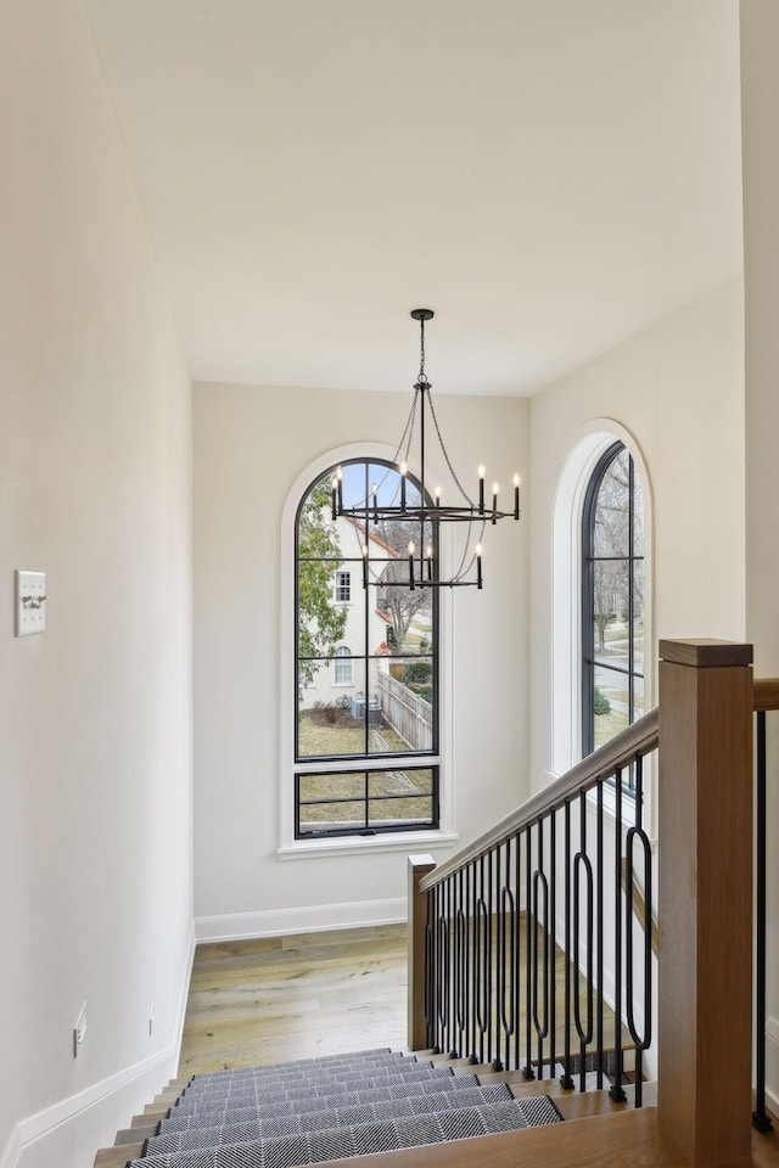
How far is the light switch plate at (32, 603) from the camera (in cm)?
122.9
